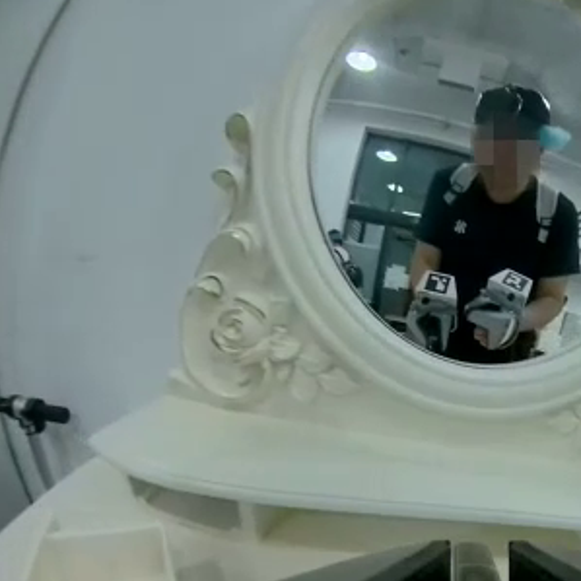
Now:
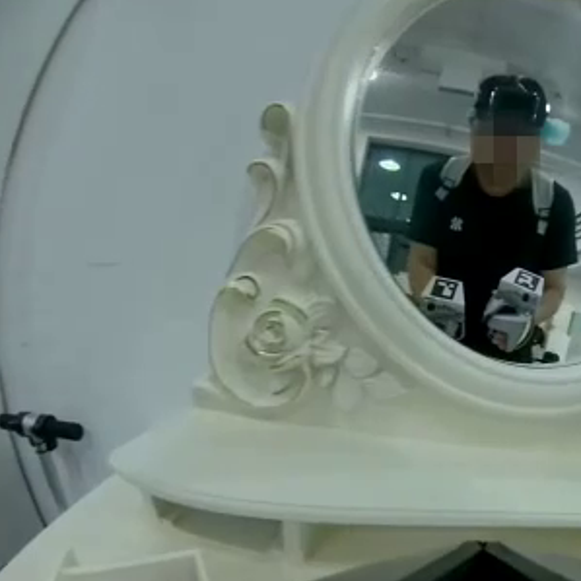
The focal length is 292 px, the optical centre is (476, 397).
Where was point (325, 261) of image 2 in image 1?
[281, 264]
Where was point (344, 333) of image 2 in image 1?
[300, 331]
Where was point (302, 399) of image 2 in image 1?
[262, 391]
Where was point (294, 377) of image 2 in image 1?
[255, 371]
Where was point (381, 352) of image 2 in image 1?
[332, 350]
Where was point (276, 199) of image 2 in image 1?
[238, 204]
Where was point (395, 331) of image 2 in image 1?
[344, 330]
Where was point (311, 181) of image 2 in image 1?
[271, 189]
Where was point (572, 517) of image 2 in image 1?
[501, 514]
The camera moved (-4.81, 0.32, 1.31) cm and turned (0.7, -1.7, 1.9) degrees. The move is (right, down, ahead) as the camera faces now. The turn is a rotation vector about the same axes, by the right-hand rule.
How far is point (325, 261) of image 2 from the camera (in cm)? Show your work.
Match in image 1: (281, 264)
Lens distortion: too large to triangulate
Depth: about 22.7 cm
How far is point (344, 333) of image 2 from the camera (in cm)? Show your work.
Match in image 1: (300, 331)
Lens distortion: too large to triangulate
Depth: about 26.2 cm
